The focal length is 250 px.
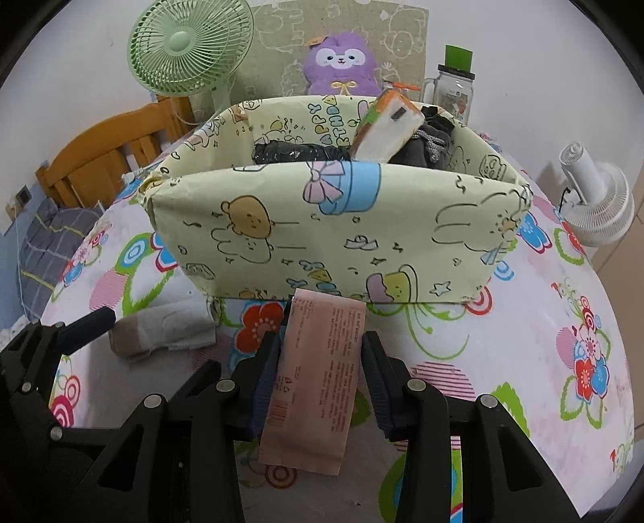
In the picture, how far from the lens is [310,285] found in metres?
0.140

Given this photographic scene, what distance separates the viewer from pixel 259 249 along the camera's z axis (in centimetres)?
11.6

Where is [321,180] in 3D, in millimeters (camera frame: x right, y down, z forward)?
(0, -34, 85)

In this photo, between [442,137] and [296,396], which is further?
[442,137]

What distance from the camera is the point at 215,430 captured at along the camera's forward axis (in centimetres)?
5.5

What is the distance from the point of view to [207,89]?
29.3cm

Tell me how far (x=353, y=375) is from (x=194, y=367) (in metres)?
0.101

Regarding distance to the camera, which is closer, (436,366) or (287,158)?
(436,366)

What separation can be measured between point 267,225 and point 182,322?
94 millimetres

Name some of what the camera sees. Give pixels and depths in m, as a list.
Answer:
- pink packet [317,374]: 0.110 m
- patterned box [342,229]: 0.103 m

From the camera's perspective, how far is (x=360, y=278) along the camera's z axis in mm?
132

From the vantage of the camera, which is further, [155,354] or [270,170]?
[155,354]

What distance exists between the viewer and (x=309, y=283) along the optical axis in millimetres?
139

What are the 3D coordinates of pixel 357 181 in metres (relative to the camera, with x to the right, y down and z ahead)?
(0.014, -0.034, 0.085)

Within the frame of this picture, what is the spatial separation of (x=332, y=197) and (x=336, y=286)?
0.204 feet

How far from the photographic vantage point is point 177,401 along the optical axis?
6.8 centimetres

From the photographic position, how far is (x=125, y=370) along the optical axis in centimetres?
13.3

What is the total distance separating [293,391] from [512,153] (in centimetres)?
76.6
